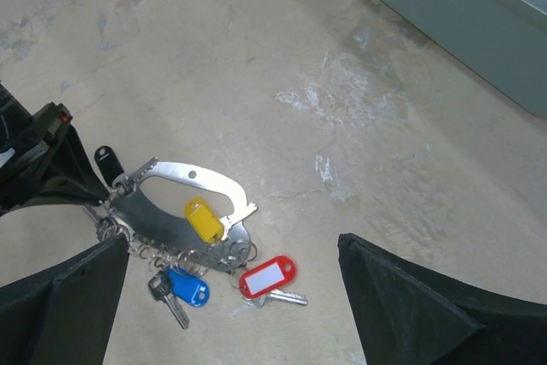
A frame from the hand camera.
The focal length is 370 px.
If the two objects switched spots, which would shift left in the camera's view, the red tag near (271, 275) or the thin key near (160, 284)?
The red tag
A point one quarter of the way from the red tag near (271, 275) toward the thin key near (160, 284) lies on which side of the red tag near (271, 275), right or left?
Left
